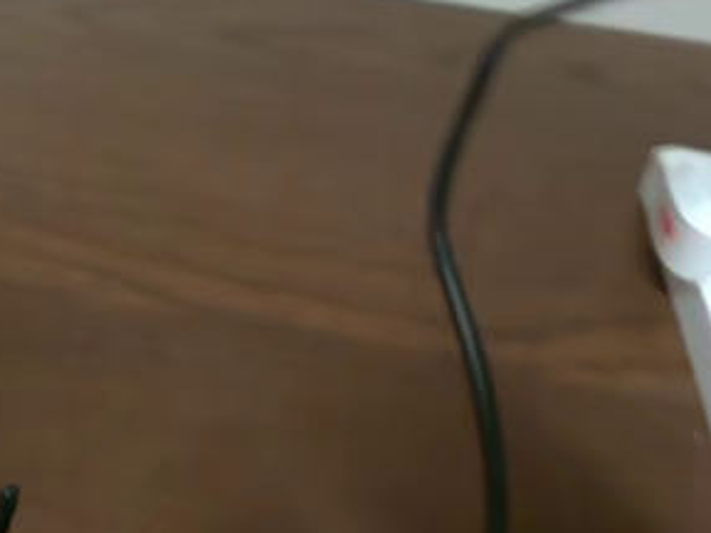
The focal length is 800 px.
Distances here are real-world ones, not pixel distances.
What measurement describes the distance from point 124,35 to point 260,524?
0.34m

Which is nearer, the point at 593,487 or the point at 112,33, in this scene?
the point at 593,487

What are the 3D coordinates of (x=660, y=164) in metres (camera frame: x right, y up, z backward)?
(0.139, 0.047, -0.363)

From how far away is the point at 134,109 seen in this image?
0.43 meters

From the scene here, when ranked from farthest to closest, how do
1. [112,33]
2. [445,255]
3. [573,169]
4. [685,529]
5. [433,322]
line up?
1. [112,33]
2. [573,169]
3. [445,255]
4. [433,322]
5. [685,529]

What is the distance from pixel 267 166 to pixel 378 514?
19.7cm

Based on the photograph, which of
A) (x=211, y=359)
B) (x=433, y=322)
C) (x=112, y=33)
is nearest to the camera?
(x=211, y=359)

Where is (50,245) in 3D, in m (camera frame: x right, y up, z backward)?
(-0.130, 0.009, -0.340)

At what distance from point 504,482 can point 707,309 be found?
0.11m

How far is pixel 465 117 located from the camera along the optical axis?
1.499ft

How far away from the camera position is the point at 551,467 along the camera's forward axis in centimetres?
28.2

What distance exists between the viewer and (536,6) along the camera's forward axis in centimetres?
57.7

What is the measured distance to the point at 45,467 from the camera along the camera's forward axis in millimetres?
262

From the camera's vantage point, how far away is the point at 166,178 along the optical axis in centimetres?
38.3

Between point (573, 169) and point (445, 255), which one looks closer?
point (445, 255)

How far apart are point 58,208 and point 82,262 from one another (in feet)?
0.13

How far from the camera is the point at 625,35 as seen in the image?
574 millimetres

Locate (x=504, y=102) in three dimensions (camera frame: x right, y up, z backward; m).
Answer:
(0.090, 0.099, -0.476)

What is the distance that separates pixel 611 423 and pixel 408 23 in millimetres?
343

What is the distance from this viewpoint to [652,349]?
331 mm

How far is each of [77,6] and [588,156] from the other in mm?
341

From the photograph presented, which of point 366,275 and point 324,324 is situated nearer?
point 324,324

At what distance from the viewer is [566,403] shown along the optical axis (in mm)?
304
